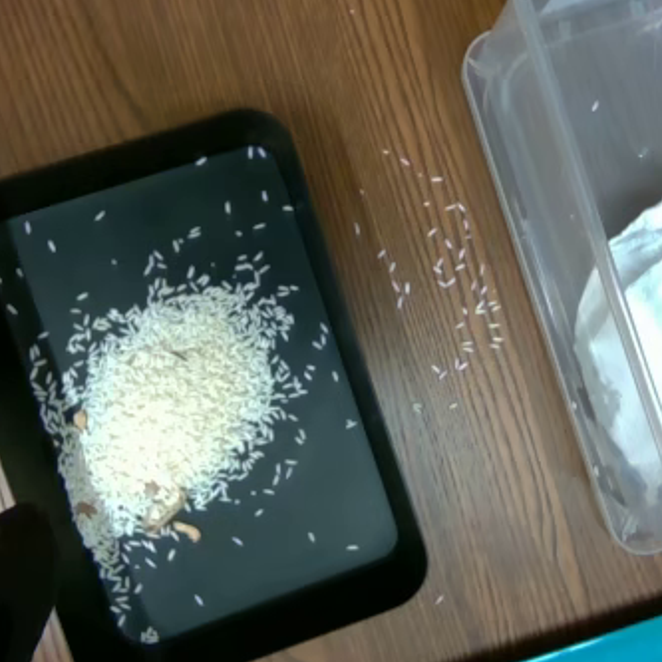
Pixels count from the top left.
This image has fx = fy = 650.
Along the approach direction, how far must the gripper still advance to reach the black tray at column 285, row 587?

around 191 mm

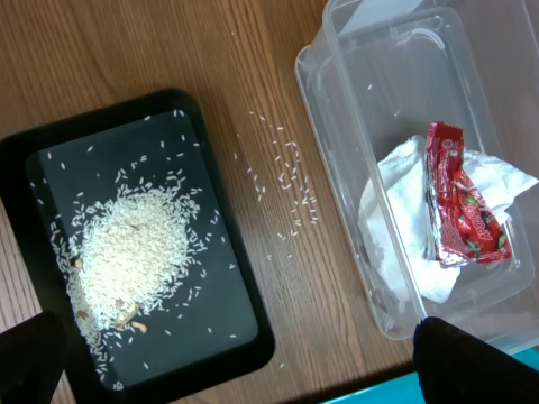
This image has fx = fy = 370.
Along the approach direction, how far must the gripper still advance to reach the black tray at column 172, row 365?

around 186 mm

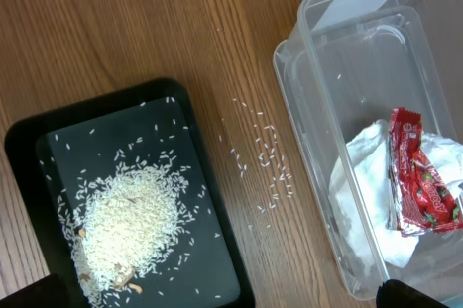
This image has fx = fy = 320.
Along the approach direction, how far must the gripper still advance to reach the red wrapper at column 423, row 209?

around 214 mm

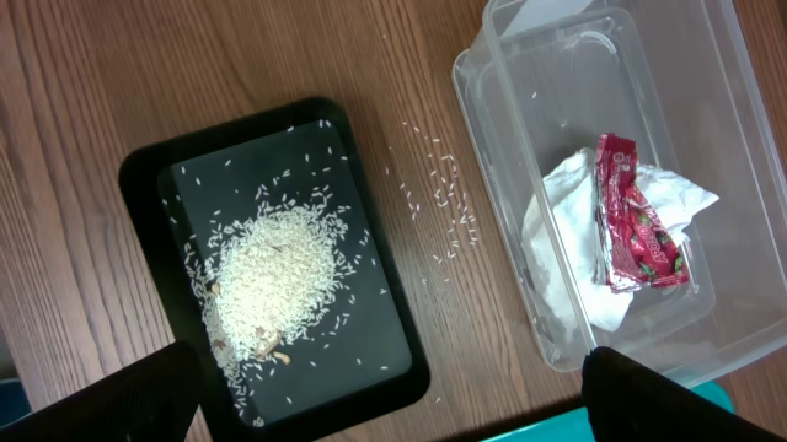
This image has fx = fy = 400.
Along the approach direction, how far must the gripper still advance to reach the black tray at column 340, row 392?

around 191 mm

